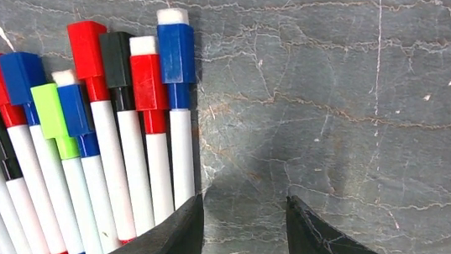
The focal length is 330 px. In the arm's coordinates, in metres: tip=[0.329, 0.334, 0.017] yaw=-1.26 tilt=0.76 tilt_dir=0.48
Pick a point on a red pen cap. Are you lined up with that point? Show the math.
Red pen cap: at (84, 34)
Spot straight below the gripper: (245, 203)
Error right in the image ~ -0.068 m
Error up in the image ~ 0.076 m
Image right, in the arm's axes = (cos(yaw), sin(yaw)) = (cos(-1.26), sin(-1.26)) = (0.306, -0.952)
Image up, in the arm's axes = (-sin(yaw), cos(yaw)) = (0.952, 0.306)
Move = error right * image right + error up * image up = -0.068 * (0.306, -0.952) + 0.076 * (0.952, 0.306) = (0.052, 0.088) m
Target = tip + move = (0.329, 0.334) + (0.052, 0.088) = (0.381, 0.422) m
Length of the move = sqrt(0.052**2 + 0.088**2) = 0.102 m
Lined up (within 0.02 m)? 0.102 >= 0.02, so no
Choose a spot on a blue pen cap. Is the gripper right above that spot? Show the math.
Blue pen cap: at (175, 38)
Spot straight below the gripper: (245, 203)
Error right in the image ~ -0.027 m
Error up in the image ~ 0.073 m
Image right, in the arm's axes = (cos(yaw), sin(yaw)) = (cos(-1.26), sin(-1.26)) = (0.306, -0.952)
Image up, in the arm's axes = (-sin(yaw), cos(yaw)) = (0.952, 0.306)
Move = error right * image right + error up * image up = -0.027 * (0.306, -0.952) + 0.073 * (0.952, 0.306) = (0.061, 0.048) m
Target = tip + move = (0.329, 0.334) + (0.061, 0.048) = (0.390, 0.382) m
Length of the move = sqrt(0.061**2 + 0.048**2) = 0.078 m
Lined up (within 0.02 m)? 0.078 >= 0.02, so no
